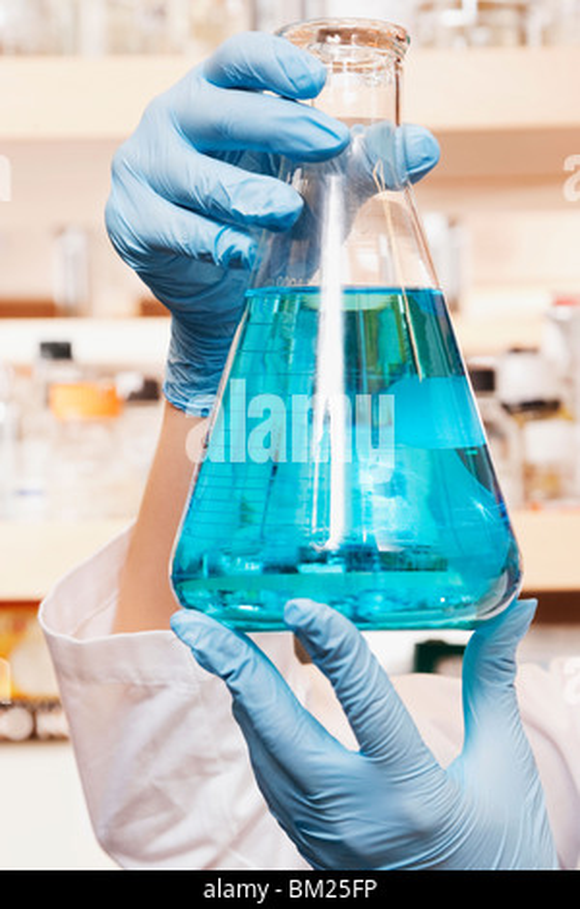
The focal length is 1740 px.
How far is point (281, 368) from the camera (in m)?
0.59
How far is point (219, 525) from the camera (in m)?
0.58
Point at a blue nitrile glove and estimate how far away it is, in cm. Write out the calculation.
Pixel: (389, 757)
Edges: (173, 625), (551, 838)
Apparent size = √((551 - 173)² + (838 - 625)²) = 434 px
Actual size ≈ 16.6 cm
Depth = focal length · actual size / apparent size = 1740 · 16.6 / 434 = 66.6 cm
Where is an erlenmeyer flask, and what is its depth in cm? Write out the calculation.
Pixel: (347, 403)
Edges: (347, 612), (352, 20)
Apparent size = √((352 - 347)² + (612 - 20)²) = 592 px
Actual size ≈ 19.9 cm
Depth = focal length · actual size / apparent size = 1740 · 19.9 / 592 = 58.5 cm
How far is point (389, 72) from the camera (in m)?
0.61
